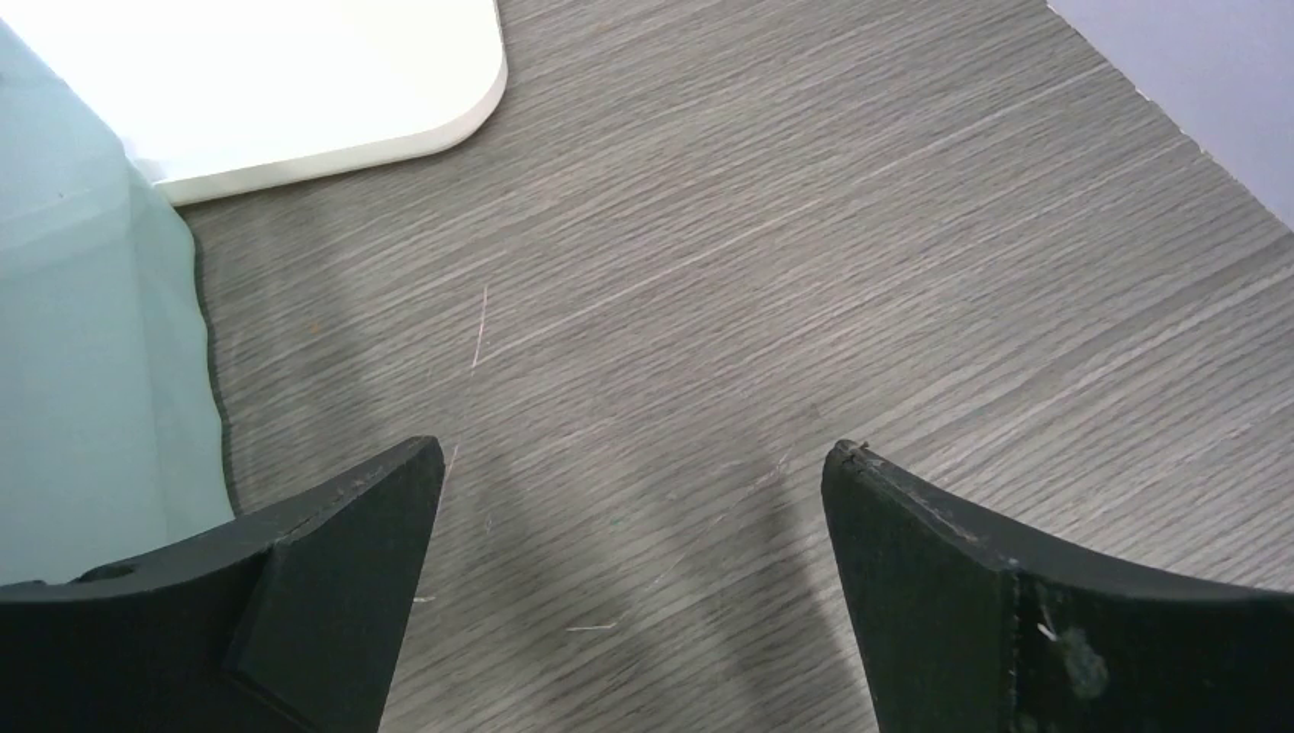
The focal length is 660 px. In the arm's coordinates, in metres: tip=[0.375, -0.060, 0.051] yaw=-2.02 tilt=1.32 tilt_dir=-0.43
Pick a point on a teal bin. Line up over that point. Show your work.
Teal bin: pixel (127, 329)
Spot straight below the gripper: (637, 496)
Error right in the picture ≈ -0.145 m
Error up in the picture ≈ 0.045 m
Picture right, in the arm's axes = (cos(yaw), sin(yaw)) = (cos(-2.02), sin(-2.02)) = (-0.434, -0.901)
Picture up, in the arm's axes = (-sin(yaw), cos(yaw)) = (0.901, -0.434)
Move = error right × picture right + error up × picture up = -0.145 × (-0.434, -0.901) + 0.045 × (0.901, -0.434) = (0.103, 0.111) m
New position = tip + move = (0.375, -0.060) + (0.103, 0.111) = (0.478, 0.051) m
Distance to move = √(0.103² + 0.111²) = 0.151 m
Lined up before the move (within 0.02 m)? 0.151 ≥ 0.02, so no
